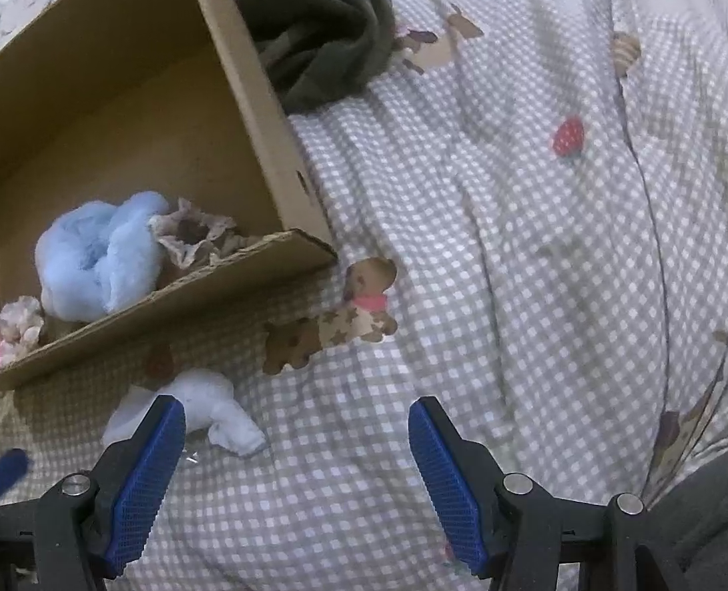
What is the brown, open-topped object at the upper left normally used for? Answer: Storing or transporting items
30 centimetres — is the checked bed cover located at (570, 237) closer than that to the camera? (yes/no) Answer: yes
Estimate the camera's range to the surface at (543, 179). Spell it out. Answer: eighteen centimetres
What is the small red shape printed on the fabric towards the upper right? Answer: A strawberry
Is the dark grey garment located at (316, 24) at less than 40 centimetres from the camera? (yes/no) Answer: yes
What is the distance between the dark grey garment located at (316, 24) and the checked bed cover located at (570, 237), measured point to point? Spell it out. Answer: twenty centimetres
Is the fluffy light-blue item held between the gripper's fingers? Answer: No, it is not.
